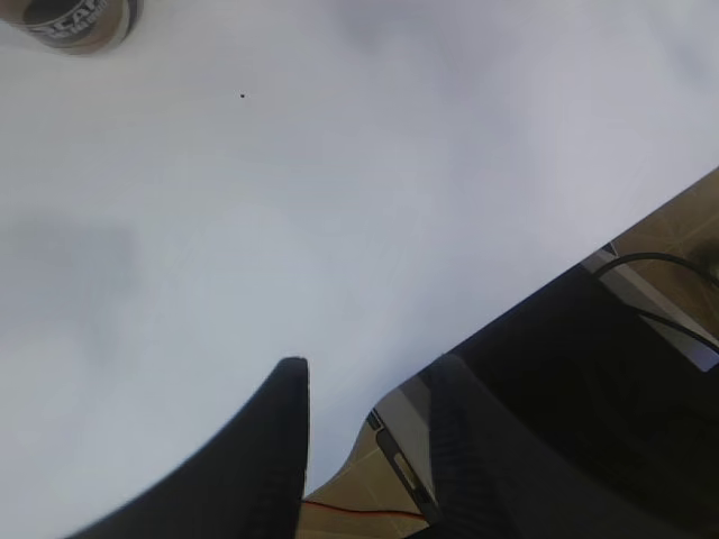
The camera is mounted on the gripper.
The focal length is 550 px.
How far apart are the point at (349, 235) and the point at (196, 492) in real space, point to point (inches)? Spell it out. -> ten inches
Which would the camera see as farther away: the point at (349, 235) or the point at (196, 492)? -> the point at (349, 235)
Along the viewing direction, how far away is the point at (218, 337) (inches)? Spell it out. -> thirteen inches
the depth at the point at (475, 329) (inches)? Spell it out. -> fourteen inches
What depth would a depth sensor at the camera report for the point at (331, 262) (inches)? Spell it out. -> thirteen inches
Looking at this photo, what's the depth of the point at (203, 172) (inches)? Spell it out. -> twelve inches
Checking: how far is the point at (83, 345) from my camera right now (inches)? Spell it out. -> twelve inches
